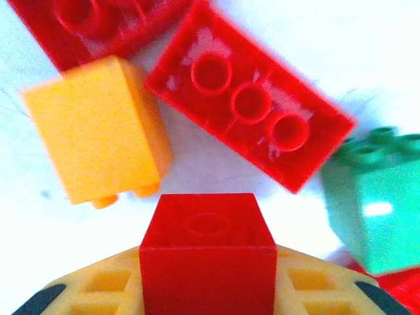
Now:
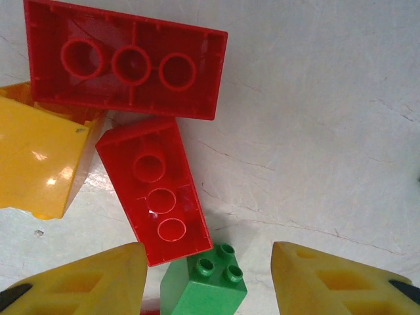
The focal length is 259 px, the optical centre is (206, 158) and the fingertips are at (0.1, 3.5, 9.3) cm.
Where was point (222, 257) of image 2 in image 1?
[381, 139]
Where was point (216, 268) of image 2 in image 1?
[382, 148]
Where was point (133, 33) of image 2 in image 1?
out of view
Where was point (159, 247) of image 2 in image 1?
[290, 165]
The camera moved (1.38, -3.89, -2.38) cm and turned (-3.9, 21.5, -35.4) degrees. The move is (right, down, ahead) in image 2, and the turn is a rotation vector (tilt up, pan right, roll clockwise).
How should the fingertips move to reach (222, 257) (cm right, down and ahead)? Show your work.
In image 1: (381, 139)
Lens distortion: small
With the camera's turn undone = (381, 139) rotated by (3.9, -21.5, 35.4) degrees = (256, 189)
Disparity in y = 189 - 257 = -68 px
Pixels from centre = 189 - 158 = 31 px
Depth = (focal length * move down - pixels from centre * move ahead) / disparity = (259 * (-3.89) - 31 * (-2.38)) / (-68) = (-1007.51 - (-73.78)) / (-68) = -933.73 / (-68) = 13.7 cm
Right of the camera = (x - centre x) * depth / focal length = (222 - 206) * 13.7 / 259 = 0.8 cm
Down from the camera = (y - centre y) * depth / focal length = (257 - 158) * 13.7 / 259 = 5.2 cm
From the fingertips = (right, down, depth) - fingertips = (0.8, 5.2, 13.7) - (0.1, 3.5, 9.3) = (0.7, 1.7, 4.4) cm
If I closed now, would that point be between the fingertips? no
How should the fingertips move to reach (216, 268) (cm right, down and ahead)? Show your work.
In image 1: (382, 148)
Lens distortion: small
With the camera's turn undone = (382, 148) rotated by (3.9, -21.5, 35.4) degrees = (252, 196)
Disparity in y = 196 - 268 = -72 px
Pixels from centre = 196 - 158 = 38 px
Depth = (focal length * move down - pixels from centre * move ahead) / disparity = (259 * (-3.89) - 38 * (-2.38)) / (-72) = (-1007.51 - (-90.44)) / (-72) = -917.07 / (-72) = 12.7 cm
Right of the camera = (x - centre x) * depth / focal length = (216 - 206) * 12.7 / 259 = 0.5 cm
Down from the camera = (y - centre y) * depth / focal length = (268 - 158) * 12.7 / 259 = 5.4 cm
From the fingertips = (right, down, depth) - fingertips = (0.5, 5.4, 12.7) - (0.1, 3.5, 9.3) = (0.4, 1.9, 3.4) cm
If I closed now, would that point be between the fingertips? no
